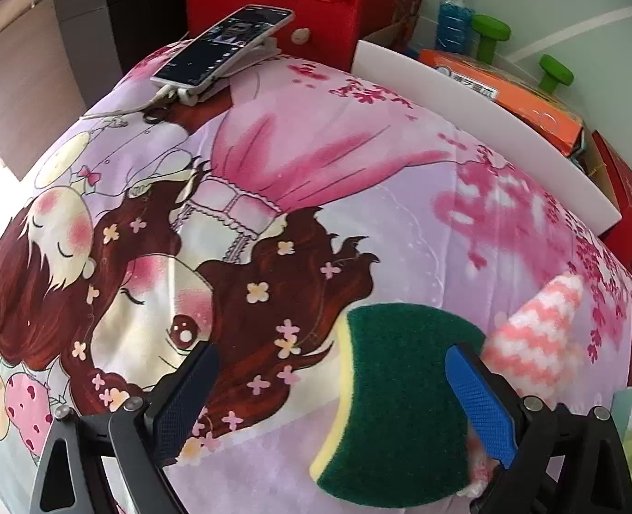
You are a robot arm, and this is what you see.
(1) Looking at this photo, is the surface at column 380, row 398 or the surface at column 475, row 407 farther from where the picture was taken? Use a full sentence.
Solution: Between the surface at column 380, row 398 and the surface at column 475, row 407, the greater distance from the camera belongs to the surface at column 380, row 398.
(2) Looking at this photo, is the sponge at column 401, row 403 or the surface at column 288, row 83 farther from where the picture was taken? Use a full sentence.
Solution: Between the sponge at column 401, row 403 and the surface at column 288, row 83, the greater distance from the camera belongs to the surface at column 288, row 83.
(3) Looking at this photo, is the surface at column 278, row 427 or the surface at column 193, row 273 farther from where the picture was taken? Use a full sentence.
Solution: Between the surface at column 278, row 427 and the surface at column 193, row 273, the greater distance from the camera belongs to the surface at column 193, row 273.
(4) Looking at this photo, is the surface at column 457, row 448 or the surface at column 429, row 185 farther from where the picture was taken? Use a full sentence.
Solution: Between the surface at column 457, row 448 and the surface at column 429, row 185, the greater distance from the camera belongs to the surface at column 429, row 185.
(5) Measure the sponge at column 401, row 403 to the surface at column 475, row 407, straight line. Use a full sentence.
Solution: The real-world distance between the sponge at column 401, row 403 and the surface at column 475, row 407 is approximately 3.7 cm.
